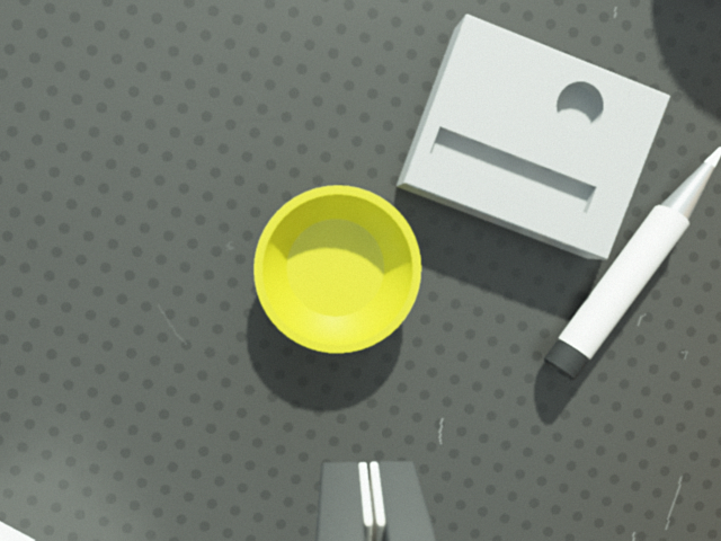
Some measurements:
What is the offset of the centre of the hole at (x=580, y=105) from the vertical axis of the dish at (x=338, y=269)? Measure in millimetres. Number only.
107
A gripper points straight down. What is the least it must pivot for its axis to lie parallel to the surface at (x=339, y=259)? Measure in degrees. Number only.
90
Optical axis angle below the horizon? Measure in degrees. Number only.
83
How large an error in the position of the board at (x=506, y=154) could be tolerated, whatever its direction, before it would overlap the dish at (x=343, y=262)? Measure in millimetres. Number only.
9
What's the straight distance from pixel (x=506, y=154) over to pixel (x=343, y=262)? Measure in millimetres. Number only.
73
